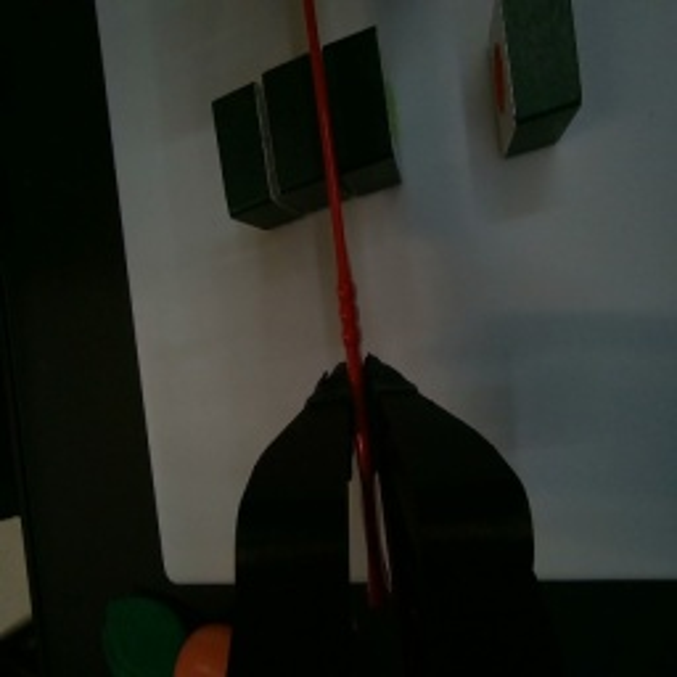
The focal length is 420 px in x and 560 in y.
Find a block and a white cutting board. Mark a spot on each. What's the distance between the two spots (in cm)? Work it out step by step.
Block: at (252, 194), depth ≈ 16.5 cm
White cutting board: at (530, 297), depth ≈ 17.4 cm
Difference in the image plane ≈ 11.9 cm
Depth difference = 17.4 − 16.5 = 0.9 cm
Total distance = √(difference in the image plane² + depth difference²) = √(11.9² + 0.9²) = 11.9 cm
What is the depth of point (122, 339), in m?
0.23
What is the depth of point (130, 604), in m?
0.24
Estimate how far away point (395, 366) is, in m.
0.19
